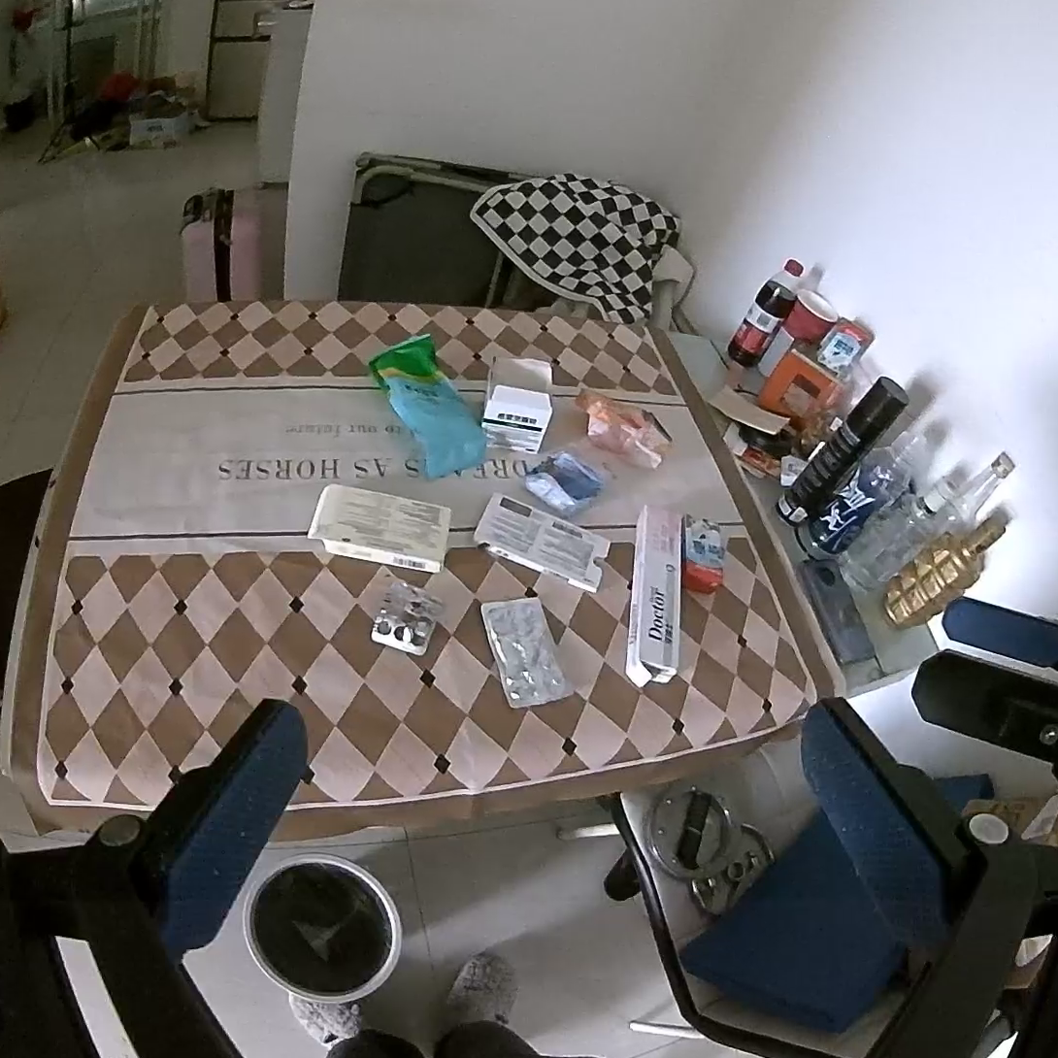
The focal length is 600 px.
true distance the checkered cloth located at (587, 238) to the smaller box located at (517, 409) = 75.1 centimeters
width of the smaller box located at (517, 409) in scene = 8.2 centimeters
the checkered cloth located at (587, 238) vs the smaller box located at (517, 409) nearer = the smaller box
